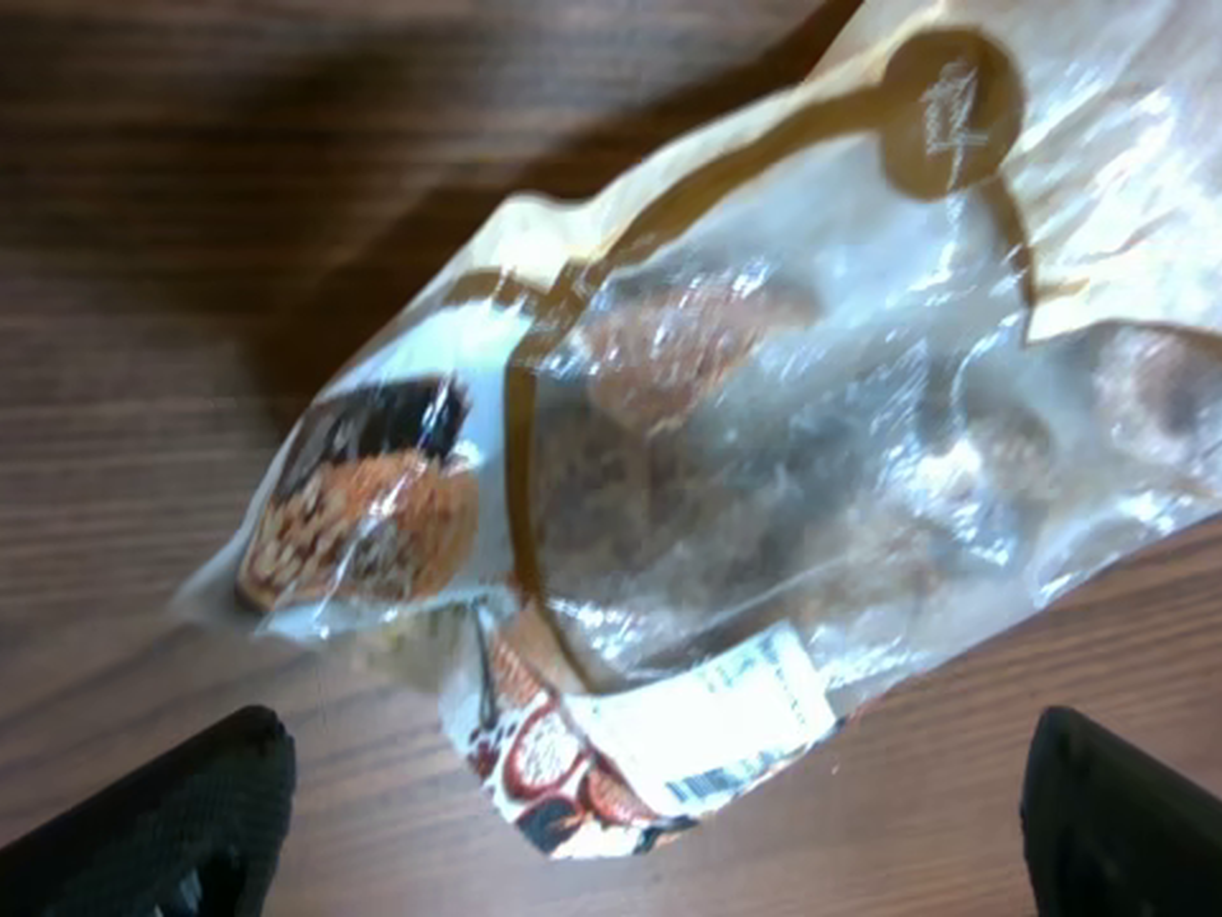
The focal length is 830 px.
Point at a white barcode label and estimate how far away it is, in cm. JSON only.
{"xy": [696, 734], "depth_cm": 14.3}
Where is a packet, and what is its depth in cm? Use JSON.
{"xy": [973, 319], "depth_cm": 12.3}
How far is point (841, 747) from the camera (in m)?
0.211
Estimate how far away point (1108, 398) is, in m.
0.134
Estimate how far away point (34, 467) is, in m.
0.121
